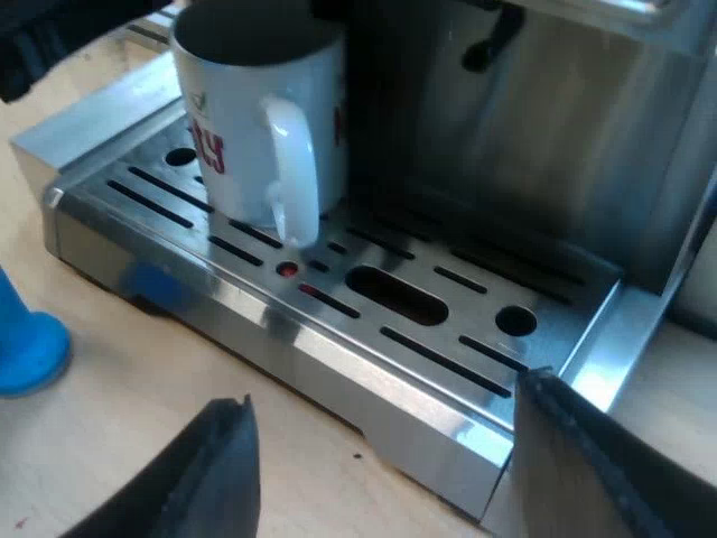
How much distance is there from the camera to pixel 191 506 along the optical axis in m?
0.088

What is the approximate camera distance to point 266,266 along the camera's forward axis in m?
0.344

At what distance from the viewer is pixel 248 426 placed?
0.115 m

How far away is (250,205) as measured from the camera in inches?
13.84

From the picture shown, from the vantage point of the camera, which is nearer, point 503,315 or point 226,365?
point 503,315

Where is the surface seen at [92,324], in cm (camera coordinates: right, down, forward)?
(-15.7, 2.5, 39.1)

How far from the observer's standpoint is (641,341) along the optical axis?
31.6 cm

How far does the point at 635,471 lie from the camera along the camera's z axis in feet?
0.279

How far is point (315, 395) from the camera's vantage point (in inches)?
12.88

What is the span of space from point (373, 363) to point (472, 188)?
0.118m

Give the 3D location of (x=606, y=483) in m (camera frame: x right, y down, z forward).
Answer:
(0.030, 0.025, 0.086)

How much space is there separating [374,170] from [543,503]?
0.300 meters

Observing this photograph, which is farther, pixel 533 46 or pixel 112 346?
pixel 112 346

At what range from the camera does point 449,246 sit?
13.83 inches

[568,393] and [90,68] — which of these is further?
[90,68]

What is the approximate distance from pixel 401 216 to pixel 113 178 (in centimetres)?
16.5

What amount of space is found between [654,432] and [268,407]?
0.194 meters

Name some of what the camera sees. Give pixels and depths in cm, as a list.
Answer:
- mug [263, 123]: 31.1 cm
